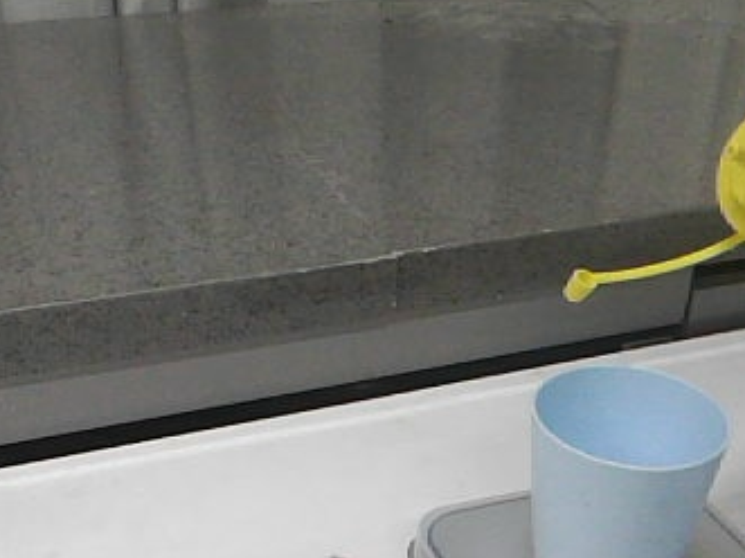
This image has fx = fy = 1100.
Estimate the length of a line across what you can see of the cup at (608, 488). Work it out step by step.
Physical size ≈ 6.6 cm
Edges: (532, 488), (707, 488)
Size in the image = 707 - 532 = 175 px
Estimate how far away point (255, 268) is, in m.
0.604
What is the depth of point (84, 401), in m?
0.615
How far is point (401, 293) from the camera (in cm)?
63.4
